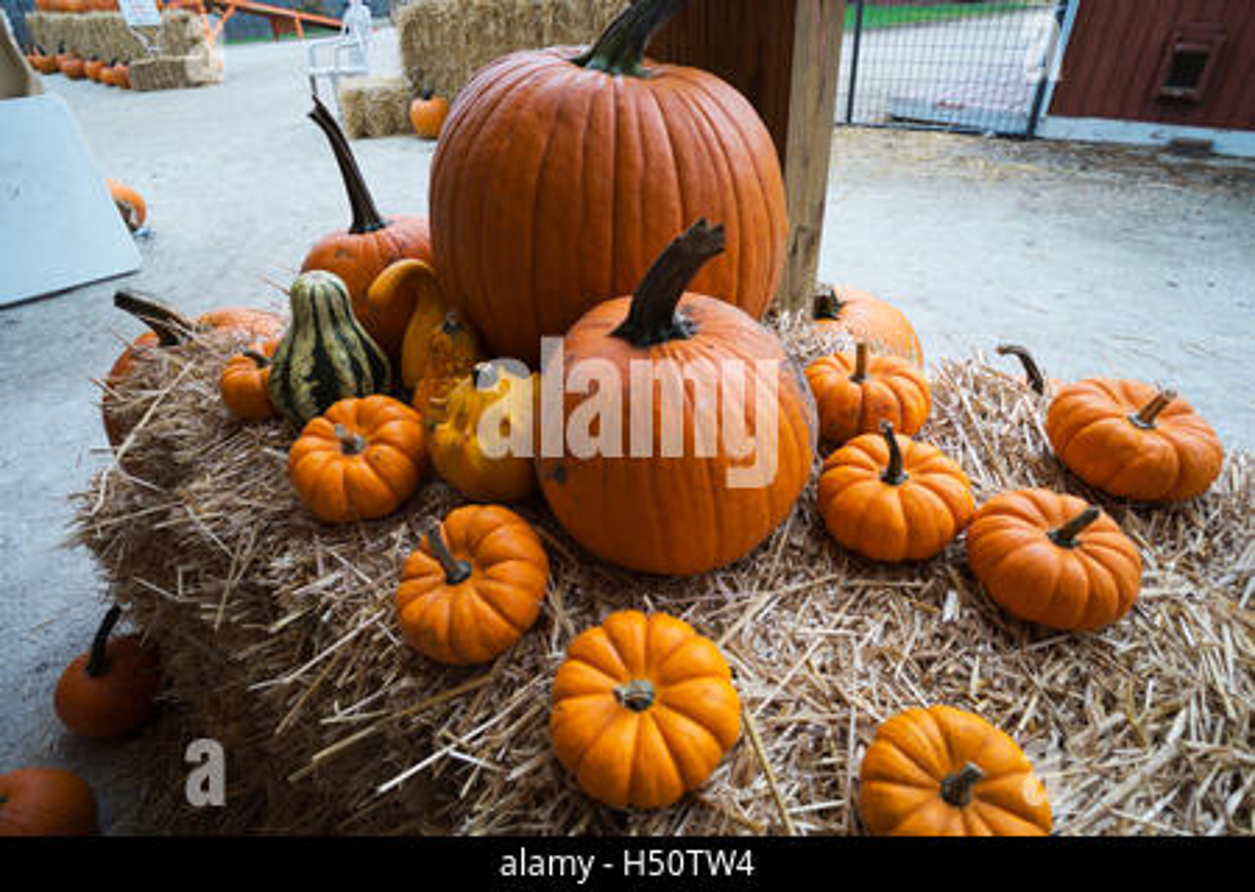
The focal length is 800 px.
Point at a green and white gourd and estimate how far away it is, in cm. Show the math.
Pixel: (324, 352)
Opposite edges: (322, 413), (324, 271)
Span in pixels = sqrt((324 - 322)^2 + (413 - 271)^2) = 142 px
True span ≈ 11.1 cm
Depth = focal length * true span / span in pixels = 800 * 11.1 / 142 = 62.5 cm
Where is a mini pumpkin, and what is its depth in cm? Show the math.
Pixel: (642, 709)
Opposite edges: (620, 806), (665, 614)
Span in pixels = sqrt((665 - 620)^2 + (806 - 614)^2) = 197 px
True span ≈ 10.3 cm
Depth = focal length * true span / span in pixels = 800 * 10.3 / 197 = 41.8 cm
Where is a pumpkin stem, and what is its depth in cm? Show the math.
Pixel: (350, 174)
Opposite edges: (316, 98), (372, 229)
Span in pixels = sqrt((372 - 316)^2 + (229 - 98)^2) = 142 px
True span ≈ 13.4 cm
Depth = focal length * true span / span in pixels = 800 * 13.4 / 142 = 75.5 cm
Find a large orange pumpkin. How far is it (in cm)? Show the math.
Pixel: (673, 425)
Opposite edges: (665, 572), (698, 221)
Span in pixels = sqrt((698 - 665)^2 + (572 - 221)^2) = 353 px
True span ≈ 21.6 cm
Depth = focal length * true span / span in pixels = 800 * 21.6 / 353 = 49.0 cm
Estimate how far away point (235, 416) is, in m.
0.70
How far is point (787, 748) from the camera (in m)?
0.44
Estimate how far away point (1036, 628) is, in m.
0.51
